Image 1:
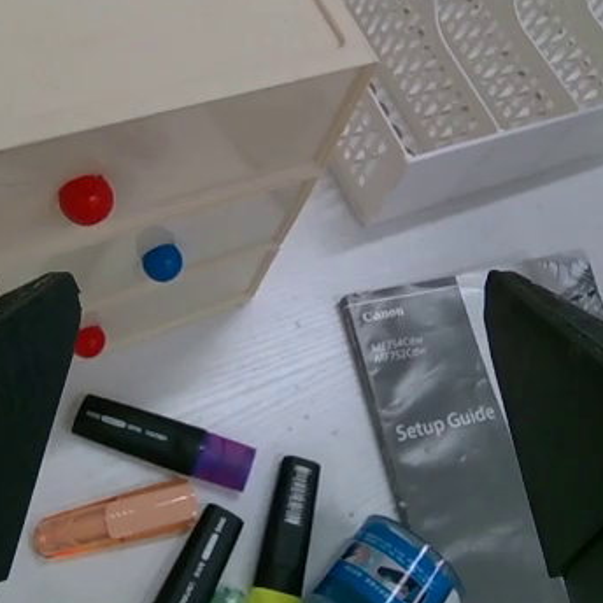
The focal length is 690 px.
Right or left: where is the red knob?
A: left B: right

A

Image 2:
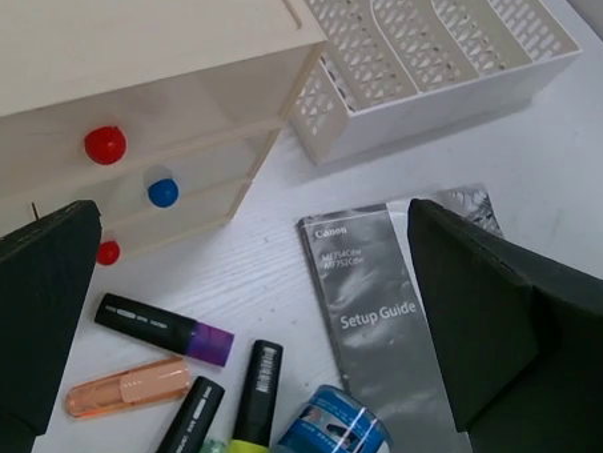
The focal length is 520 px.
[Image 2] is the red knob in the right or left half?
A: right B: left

B

